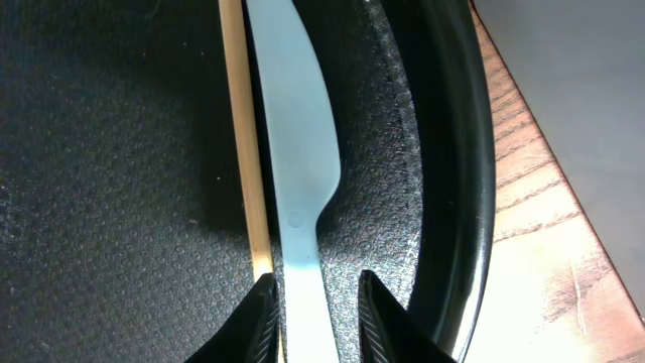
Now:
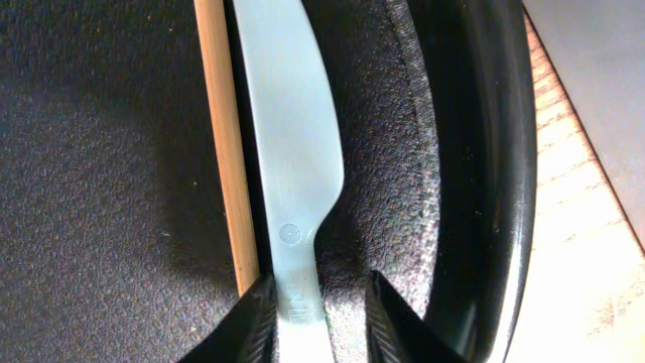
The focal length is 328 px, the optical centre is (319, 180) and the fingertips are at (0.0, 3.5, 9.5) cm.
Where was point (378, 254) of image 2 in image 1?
[371, 239]
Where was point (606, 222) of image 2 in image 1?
[566, 214]
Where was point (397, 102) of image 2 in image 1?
[385, 112]
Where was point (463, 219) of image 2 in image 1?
[442, 210]
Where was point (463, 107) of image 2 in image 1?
[440, 116]
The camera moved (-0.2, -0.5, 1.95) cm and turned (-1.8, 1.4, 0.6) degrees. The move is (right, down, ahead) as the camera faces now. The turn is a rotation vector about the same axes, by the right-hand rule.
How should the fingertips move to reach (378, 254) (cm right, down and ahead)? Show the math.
Same point in image 1: (371, 239)
Lens distortion: small
Without the rotation = (371, 239) rotated by (1.8, -1.4, -0.6) degrees = (363, 228)
Disparity in y = 228 − 254 = -26 px
Pixels from centre = 228 − 180 = 48 px
Depth = (focal length × move down − pixels from centre × move ahead) ÷ disparity = (328 × (-0.5) − 48 × 1.95) ÷ (-26) = (-164 − 93.6) ÷ (-26) = -257.6 ÷ (-26) = 9.9 cm
Right of the camera = (x − centre x) × depth ÷ focal length = (378 − 319) × 9.9 ÷ 328 = 1.8 cm
Down from the camera = (y − centre y) × depth ÷ focal length = (254 − 180) × 9.9 ÷ 328 = 2.2 cm
From the fingertips = (right, down, depth) − fingertips = (1.8, 2.2, 9.9) − (0.0, 3.5, 9.5) = (1.8, -1.3, 0.4) cm
Between the fingers? maybe
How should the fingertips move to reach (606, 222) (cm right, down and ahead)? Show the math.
Same point in image 1: (566, 214)
Lens distortion: small
Without the rotation = (566, 214) rotated by (1.8, -1.4, -0.6) degrees = (553, 201)
Disparity in x = 553 − 606 = -53 px
Pixels from centre = 553 − 319 = 234 px
Depth = (focal length × move right − pixels from centre × move ahead) ÷ disparity = (328 × (-0.2) − 234 × 1.95) ÷ (-53) = (-65.6 − 456.3) ÷ (-53) = -521.9 ÷ (-53) = 9.8 cm
Right of the camera = (x − centre x) × depth ÷ focal length = (606 − 319) × 9.8 ÷ 328 = 8.6 cm
Down from the camera = (y − centre y) × depth ÷ focal length = (222 − 180) × 9.8 ÷ 328 = 1.3 cm
From the fingertips = (right, down, depth) − fingertips = (8.6, 1.3, 9.8) − (0.0, 3.5, 9.5) = (8.6, -2.2, 0.3) cm
Between the fingers? no
